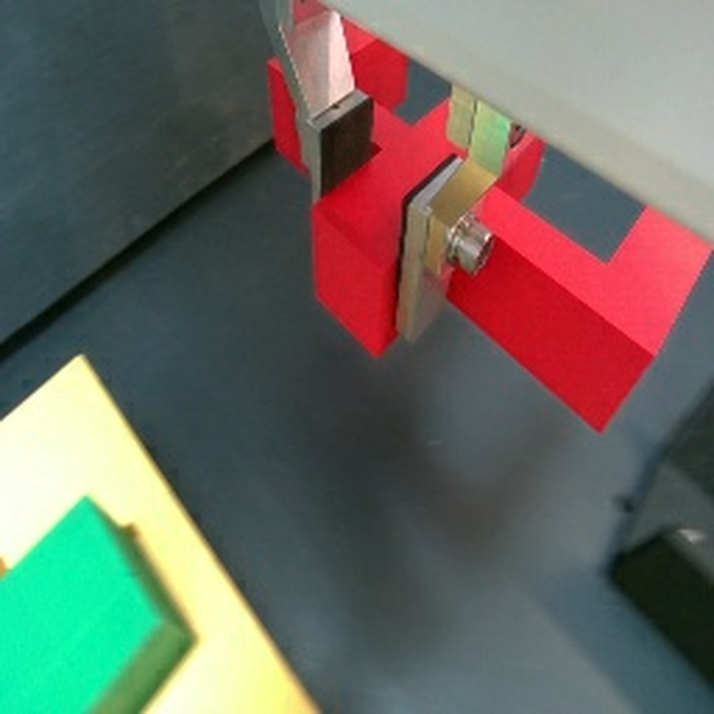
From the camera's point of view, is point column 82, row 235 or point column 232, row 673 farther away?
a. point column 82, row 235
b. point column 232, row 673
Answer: a
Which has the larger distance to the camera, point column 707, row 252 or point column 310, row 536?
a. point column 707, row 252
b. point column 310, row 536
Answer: b
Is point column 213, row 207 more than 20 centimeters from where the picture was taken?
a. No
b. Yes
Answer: b
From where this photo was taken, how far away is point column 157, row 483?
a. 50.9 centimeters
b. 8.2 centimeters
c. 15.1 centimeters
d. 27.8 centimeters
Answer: c
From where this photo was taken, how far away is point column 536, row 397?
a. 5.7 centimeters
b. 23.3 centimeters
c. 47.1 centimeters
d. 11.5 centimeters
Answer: b
